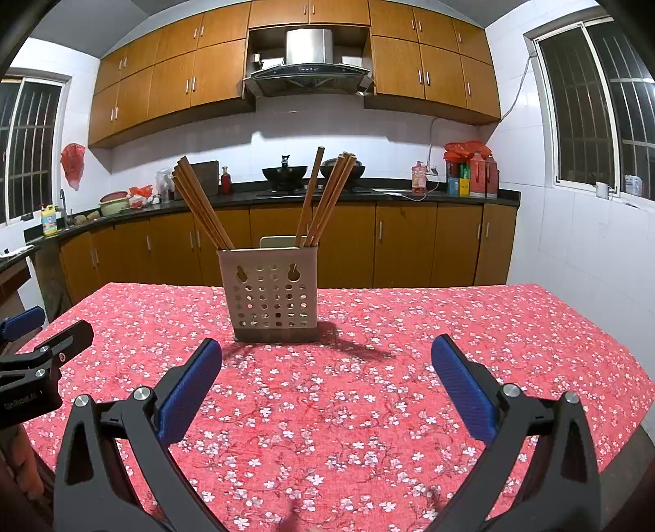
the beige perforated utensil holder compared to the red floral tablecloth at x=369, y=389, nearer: the red floral tablecloth
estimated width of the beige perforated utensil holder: 12.7 cm
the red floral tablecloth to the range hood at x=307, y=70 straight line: 176.1 cm
